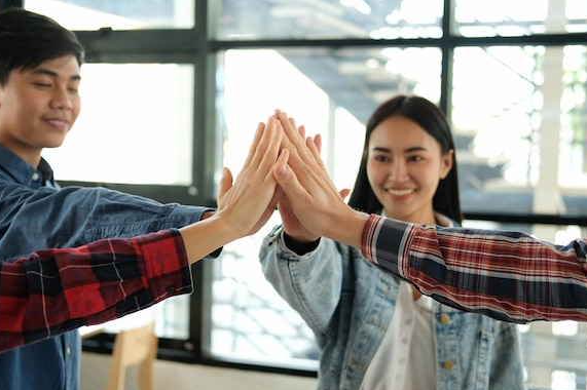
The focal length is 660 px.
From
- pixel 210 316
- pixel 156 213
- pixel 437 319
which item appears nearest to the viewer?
pixel 156 213

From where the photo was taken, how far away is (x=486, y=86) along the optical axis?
8.69 feet

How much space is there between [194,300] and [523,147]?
1.56 metres

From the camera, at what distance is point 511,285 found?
3.04ft

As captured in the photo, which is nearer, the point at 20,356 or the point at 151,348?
the point at 20,356

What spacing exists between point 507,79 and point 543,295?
6.20ft

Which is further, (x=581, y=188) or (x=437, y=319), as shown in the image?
(x=581, y=188)

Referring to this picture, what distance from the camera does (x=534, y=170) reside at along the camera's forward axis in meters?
2.64

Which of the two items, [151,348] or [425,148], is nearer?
[425,148]

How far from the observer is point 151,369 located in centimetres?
281

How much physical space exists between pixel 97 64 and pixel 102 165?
47cm

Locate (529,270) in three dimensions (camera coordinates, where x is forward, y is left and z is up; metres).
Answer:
(0.92, -0.33, -0.11)

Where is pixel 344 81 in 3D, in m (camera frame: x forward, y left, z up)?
(2.88, -0.22, 0.49)

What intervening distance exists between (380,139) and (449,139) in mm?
182

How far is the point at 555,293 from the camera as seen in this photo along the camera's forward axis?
2.97 feet

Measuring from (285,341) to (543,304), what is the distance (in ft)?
7.16

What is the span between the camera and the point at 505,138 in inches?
105

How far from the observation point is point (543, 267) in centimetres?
92

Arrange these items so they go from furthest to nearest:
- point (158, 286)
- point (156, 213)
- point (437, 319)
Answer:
1. point (437, 319)
2. point (156, 213)
3. point (158, 286)

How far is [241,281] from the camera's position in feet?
9.94

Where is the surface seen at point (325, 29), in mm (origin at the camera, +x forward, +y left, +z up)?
(2843, -136, 710)

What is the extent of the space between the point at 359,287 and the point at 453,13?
162cm

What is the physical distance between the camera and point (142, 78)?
3012 mm
